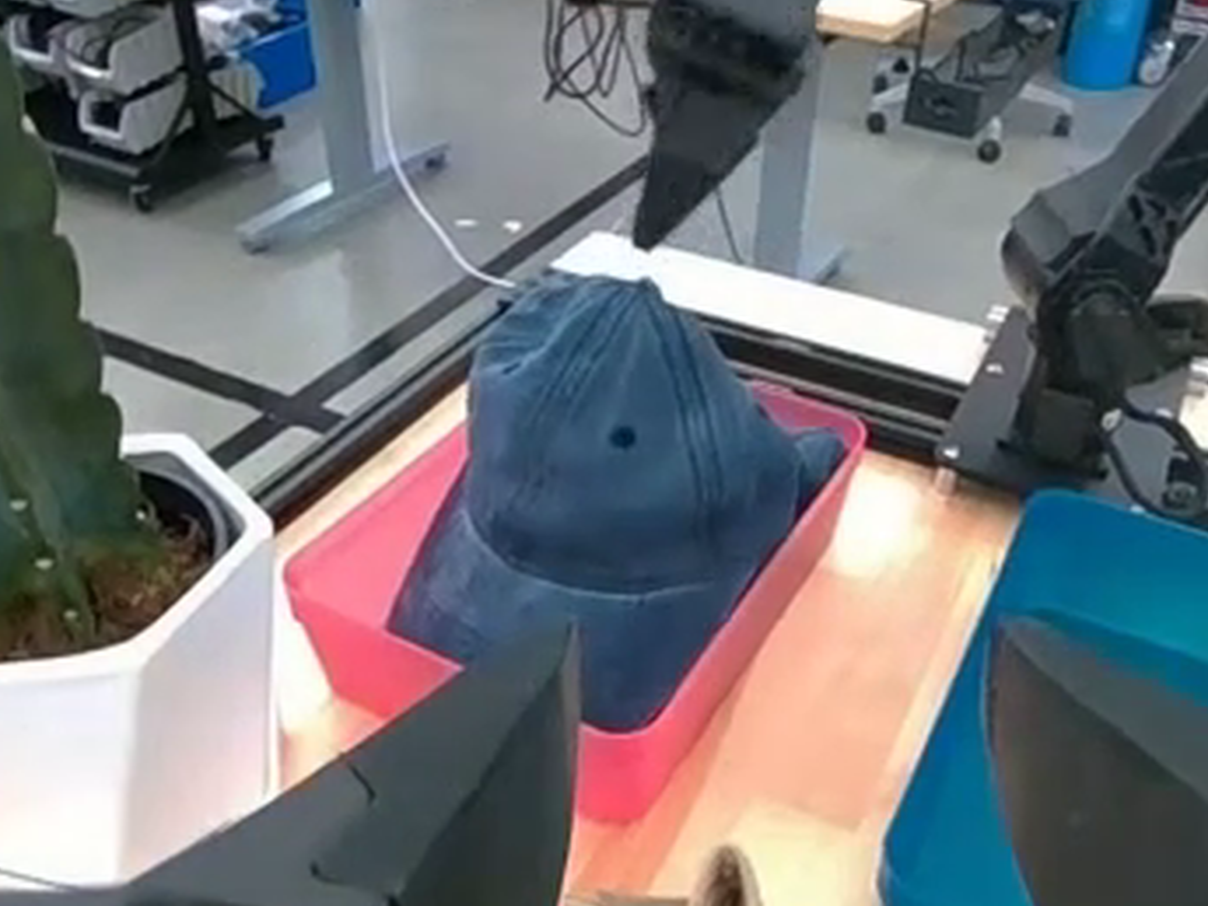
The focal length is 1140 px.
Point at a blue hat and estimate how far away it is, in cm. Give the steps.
Position in the image: (632, 491)
Opposite edges: (471, 420), (731, 610)
Size in pixels = sqrt((731 - 471)^2 + (610 - 420)^2) = 322 px
True size: about 14.7 cm
Depth = focal length * true size / size in pixels = 1140 * 14.7 / 322 = 52.0 cm
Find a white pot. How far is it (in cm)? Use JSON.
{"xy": [96, 753], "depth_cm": 37.0}
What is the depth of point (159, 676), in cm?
36.6
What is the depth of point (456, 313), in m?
2.655
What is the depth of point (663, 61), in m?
0.441
